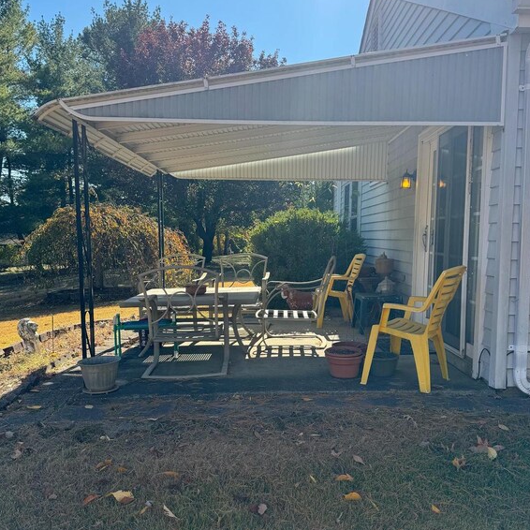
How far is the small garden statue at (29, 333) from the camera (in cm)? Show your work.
Opposite edges: (26, 317), (30, 352)
Physical size ≈ 38.7 cm
Size in the image = sqrt((30 - 26)^2 + (352 - 317)^2) = 35 px
Focal length ≈ 520 px
Depth = focal length * physical size / size in the image = 520 * 38.7 / 35 = 575.0 cm
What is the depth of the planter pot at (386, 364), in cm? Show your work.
Opposite edges: (384, 350), (384, 379)
Physical size ≈ 25.9 cm
Size in the image = 379 - 350 = 29 px
Depth = focal length * physical size / size in the image = 520 * 25.9 / 29 = 464.4 cm
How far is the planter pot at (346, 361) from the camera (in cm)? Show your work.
Opposite edges: (325, 356), (363, 356)
Physical size ≈ 33.9 cm
Size in the image = 363 - 325 = 38 px
Depth = focal length * physical size / size in the image = 520 * 33.9 / 38 = 463.9 cm
